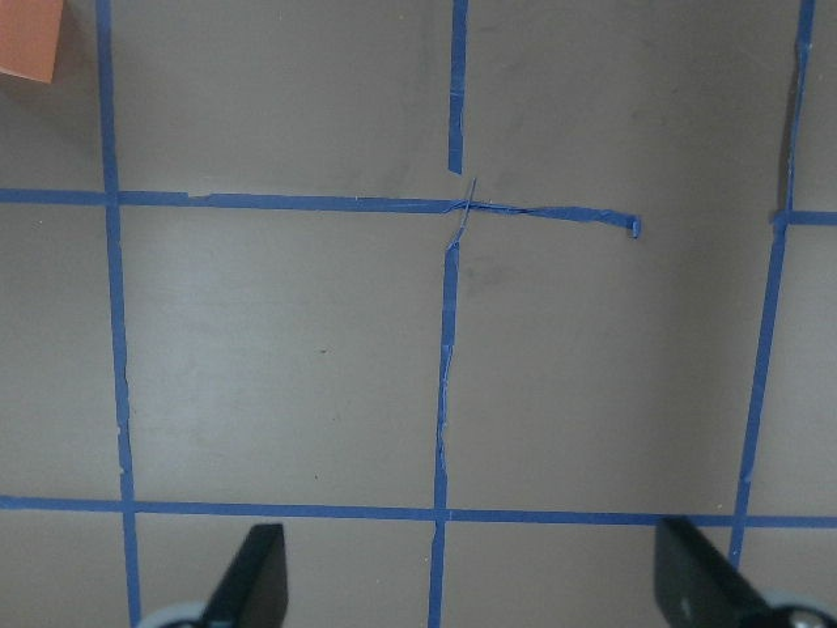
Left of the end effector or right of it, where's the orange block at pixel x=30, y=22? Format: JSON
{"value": "left"}

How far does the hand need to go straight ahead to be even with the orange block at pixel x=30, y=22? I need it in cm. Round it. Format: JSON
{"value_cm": 24}

